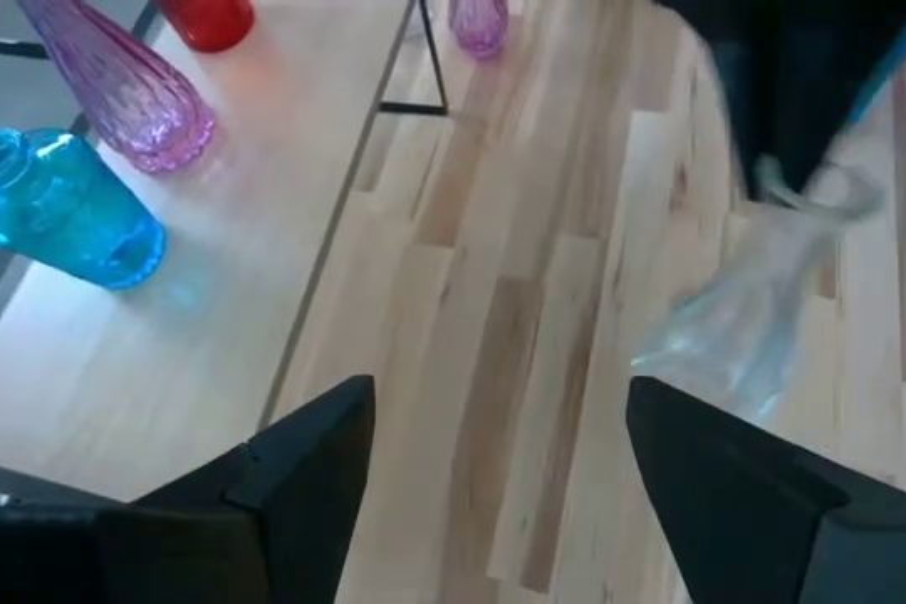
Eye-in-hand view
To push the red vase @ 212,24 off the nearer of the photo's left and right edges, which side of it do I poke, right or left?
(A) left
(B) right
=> (B) right
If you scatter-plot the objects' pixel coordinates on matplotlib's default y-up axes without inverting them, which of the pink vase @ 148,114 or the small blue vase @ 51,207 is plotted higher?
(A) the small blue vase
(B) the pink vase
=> (A) the small blue vase
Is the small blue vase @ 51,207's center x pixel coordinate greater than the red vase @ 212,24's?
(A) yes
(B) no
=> (B) no
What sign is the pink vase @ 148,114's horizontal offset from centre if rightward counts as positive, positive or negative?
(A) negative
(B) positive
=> (A) negative
